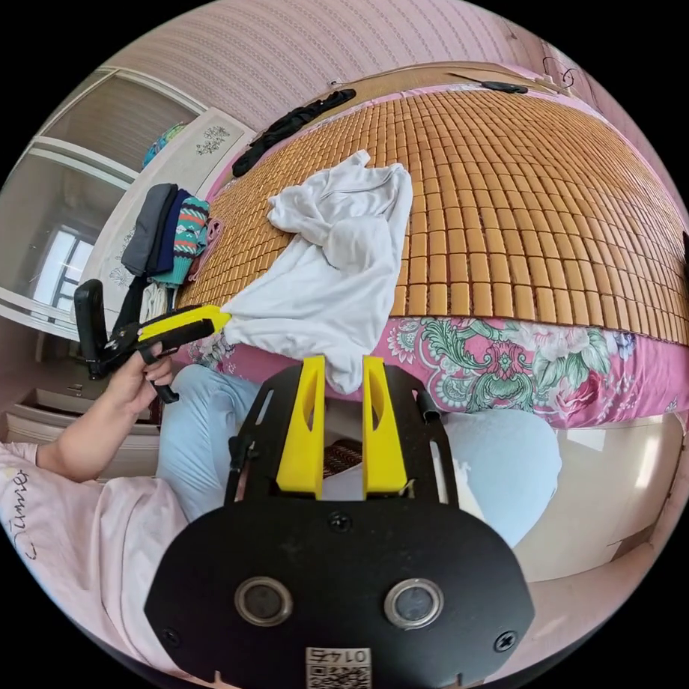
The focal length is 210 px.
[request] From the camera, how far is the point at (197, 275), in meters?
[reply] 0.594 m.
[request] From the camera, how far is the point at (259, 215), in meters?
[reply] 0.482 m.
[request] From the camera, how far is the point at (469, 281), in meters?
[reply] 0.196 m.
[request] From the camera, how far is the point at (434, 389), in meters?
[reply] 0.203 m.
[request] From the camera, how far is the point at (204, 436), in meters?
[reply] 0.316 m.
[request] From the camera, how far is the point at (424, 368), in meters?
[reply] 0.205 m.
[request] What distance is the point at (389, 319) from the camera at, in meters?
[reply] 0.234 m.
